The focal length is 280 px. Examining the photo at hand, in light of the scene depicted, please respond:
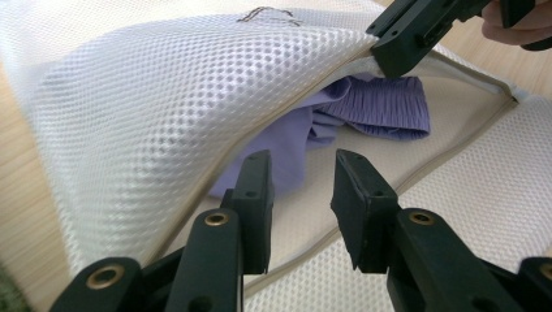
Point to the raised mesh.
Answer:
[162, 98]

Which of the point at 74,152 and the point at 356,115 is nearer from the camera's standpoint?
the point at 74,152

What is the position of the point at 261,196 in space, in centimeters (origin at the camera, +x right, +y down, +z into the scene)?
(-0.4, 1.1, 7.7)

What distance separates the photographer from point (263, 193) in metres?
0.08

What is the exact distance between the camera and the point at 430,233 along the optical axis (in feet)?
0.21

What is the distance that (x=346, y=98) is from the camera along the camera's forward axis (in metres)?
0.22

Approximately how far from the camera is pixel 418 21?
0.437 ft

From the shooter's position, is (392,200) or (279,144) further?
(279,144)

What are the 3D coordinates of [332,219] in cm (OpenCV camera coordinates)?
(3.8, 4.2, 18.9)

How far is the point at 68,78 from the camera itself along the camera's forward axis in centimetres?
18.0

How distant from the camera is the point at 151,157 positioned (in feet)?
0.39

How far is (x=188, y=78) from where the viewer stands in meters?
0.13

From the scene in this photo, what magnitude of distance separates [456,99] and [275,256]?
0.21 meters

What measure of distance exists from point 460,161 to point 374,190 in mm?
183

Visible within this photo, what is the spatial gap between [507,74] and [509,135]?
0.08 m

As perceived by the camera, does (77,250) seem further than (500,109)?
No

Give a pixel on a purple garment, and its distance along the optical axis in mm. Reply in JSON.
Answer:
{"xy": [378, 111], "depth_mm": 225}

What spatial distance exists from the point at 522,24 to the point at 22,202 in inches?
13.36

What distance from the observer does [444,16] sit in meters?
0.13
